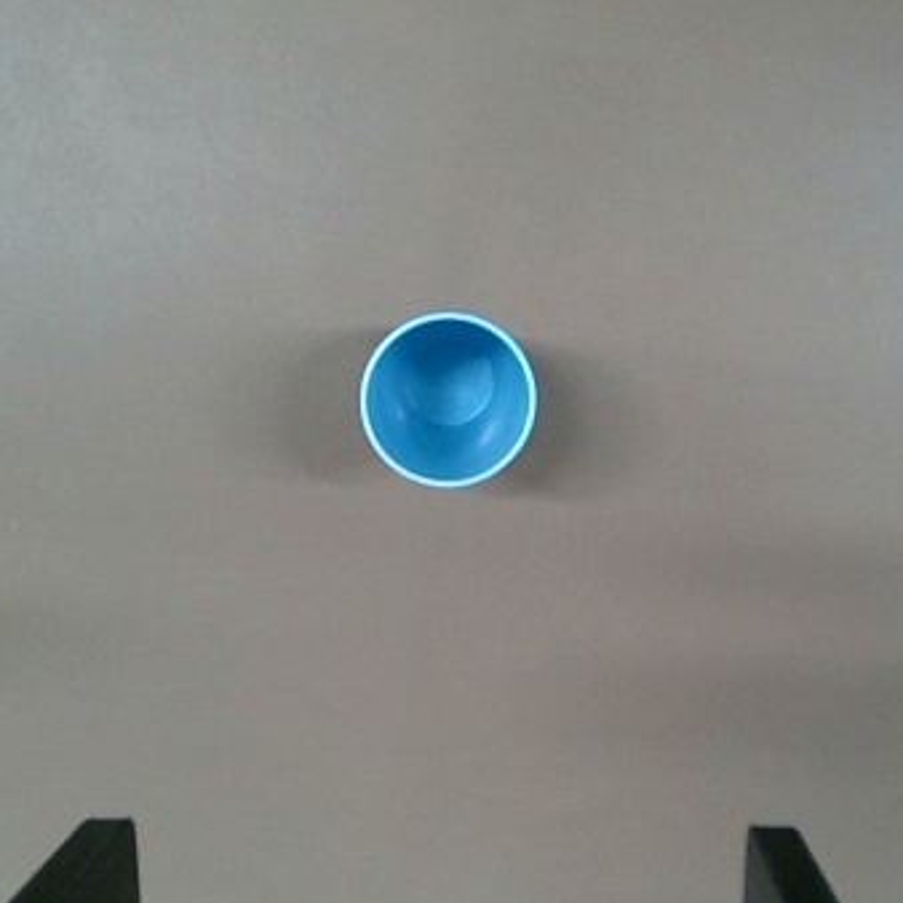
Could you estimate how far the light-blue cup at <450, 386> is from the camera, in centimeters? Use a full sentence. Seen from the camera, the light-blue cup at <450, 386> lies at a depth of 56.7 centimetres.
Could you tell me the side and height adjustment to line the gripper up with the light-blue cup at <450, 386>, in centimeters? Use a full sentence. Pointing the fingers straight at the light-blue cup at <450, 386> calls for a shift of 2.3 centimetres left and 5.9 centimetres up.
